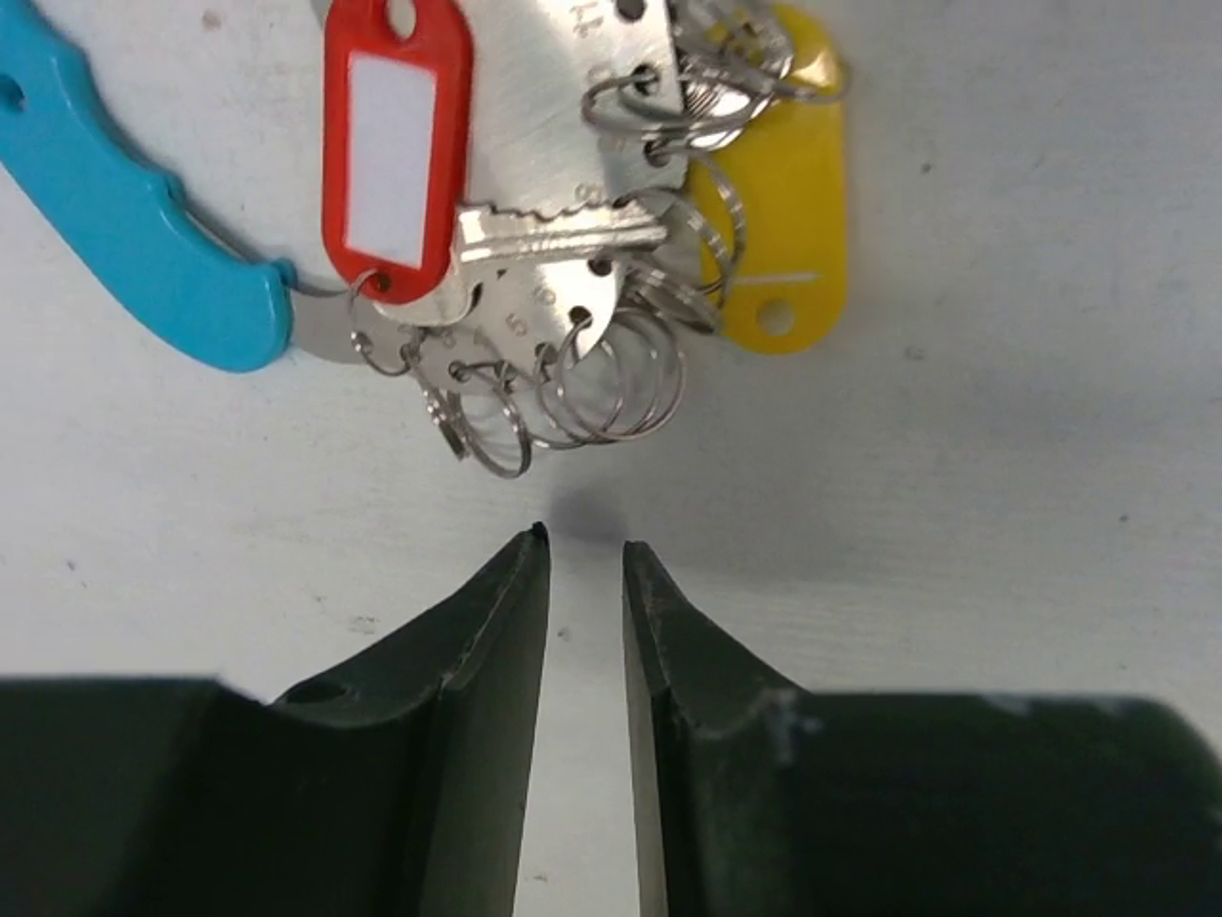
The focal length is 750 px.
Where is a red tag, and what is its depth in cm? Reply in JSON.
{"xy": [396, 100], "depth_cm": 11.2}
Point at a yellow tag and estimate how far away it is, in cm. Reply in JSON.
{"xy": [787, 163], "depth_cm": 10.9}
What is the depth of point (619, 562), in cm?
16.0
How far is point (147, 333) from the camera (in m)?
0.155
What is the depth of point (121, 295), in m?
0.145
